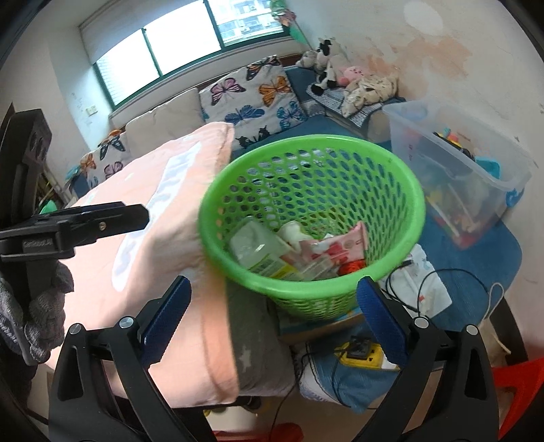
real distance the yellow-labelled bottle at column 261, row 251 to the spot at pixel column 183, row 117:
121.7 centimeters
straight-line distance the spot at pixel column 134, row 155 to the spot at pixel column 157, row 96:
90.4 centimeters
camera range to the yellow-labelled bottle at column 261, row 251:
21.8 centimeters
shallower of the spot at pixel column 210, row 131 and the spot at pixel column 183, row 117:
the spot at pixel column 210, row 131
true distance the spot at pixel column 214, row 54 to the spot at pixel column 174, row 324:
227.3 centimeters
